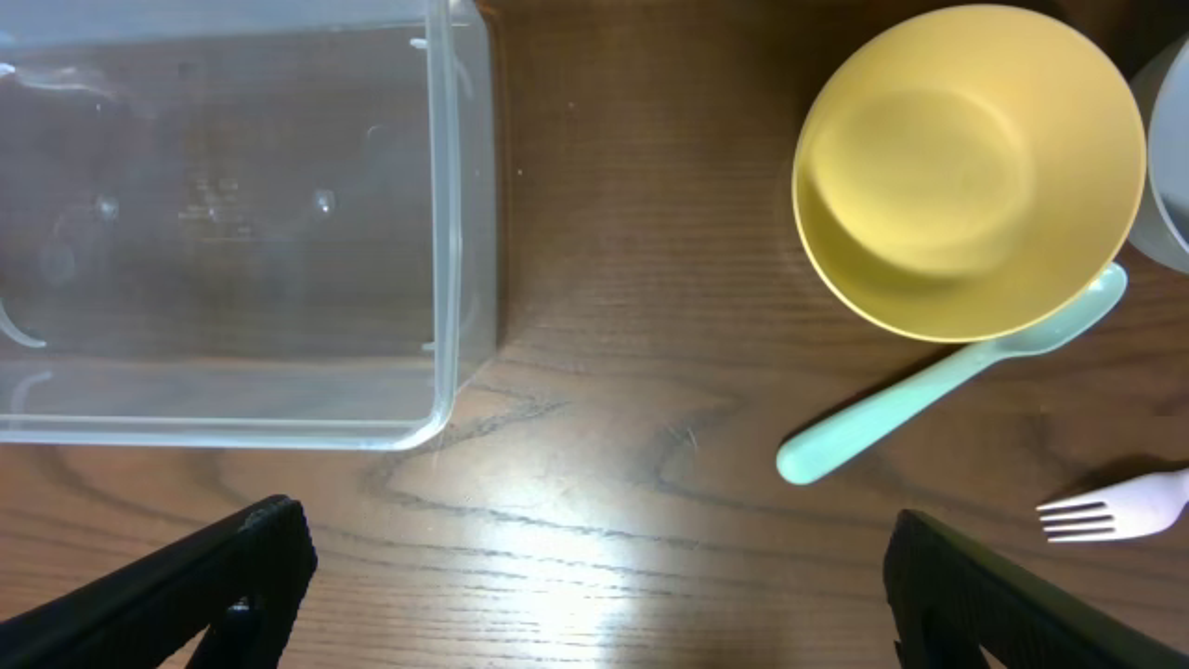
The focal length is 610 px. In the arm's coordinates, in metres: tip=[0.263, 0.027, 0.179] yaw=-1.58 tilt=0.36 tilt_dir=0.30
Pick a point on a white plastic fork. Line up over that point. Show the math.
White plastic fork: at (1128, 510)
Going straight down, the gripper lands at: (636, 370)
Offset right in the picture ≈ 0.214 m
Offset up in the picture ≈ -0.054 m
Picture right, in the arm's axes = (cos(yaw), sin(yaw)) = (cos(-1.58), sin(-1.58)) = (-0.009, -1.000)
Picture up, in the arm's axes = (-sin(yaw), cos(yaw)) = (1.000, -0.009)
Move = offset right × picture right + offset up × picture up = 0.214 × (-0.009, -1.000) + (-0.054) × (1.000, -0.009) = (-0.056, -0.214) m
Goal = tip + move = (0.263, 0.027) + (-0.056, -0.214) = (0.207, -0.187) m
Length of the move = √((-0.056)² + (-0.214)²) = 0.221 m
Lined up before moving (within 0.02 m)? 0.221 ≥ 0.02, so no
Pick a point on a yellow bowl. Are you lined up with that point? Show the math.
Yellow bowl: at (968, 166)
Going straight down, the gripper lands at: (636, 370)
Offset right in the picture ≈ 0.141 m
Offset up in the picture ≈ 0.092 m
Picture right, in the arm's axes = (cos(yaw), sin(yaw)) = (cos(-1.58), sin(-1.58)) = (-0.009, -1.000)
Picture up, in the arm's axes = (-sin(yaw), cos(yaw)) = (1.000, -0.009)
Move = offset right × picture right + offset up × picture up = 0.141 × (-0.009, -1.000) + 0.092 × (1.000, -0.009) = (0.091, -0.142) m
Goal = tip + move = (0.263, 0.027) + (0.091, -0.142) = (0.354, -0.115) m
Length of the move = √(0.091² + (-0.142)²) = 0.169 m
Lined up (within 0.02 m)? 0.169 ≥ 0.02, so no
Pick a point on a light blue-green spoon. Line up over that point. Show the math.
Light blue-green spoon: at (840, 437)
Going straight down, the gripper lands at: (636, 370)
Offset right in the picture ≈ 0.093 m
Offset up in the picture ≈ -0.027 m
Picture right, in the arm's axes = (cos(yaw), sin(yaw)) = (cos(-1.58), sin(-1.58)) = (-0.009, -1.000)
Picture up, in the arm's axes = (-sin(yaw), cos(yaw)) = (1.000, -0.009)
Move = offset right × picture right + offset up × picture up = 0.093 × (-0.009, -1.000) + (-0.027) × (1.000, -0.009) = (-0.028, -0.093) m
Goal = tip + move = (0.263, 0.027) + (-0.028, -0.093) = (0.235, -0.066) m
Length of the move = √((-0.028)² + (-0.093)²) = 0.097 m
Lined up before moving (within 0.02 m)? 0.097 ≥ 0.02, so no
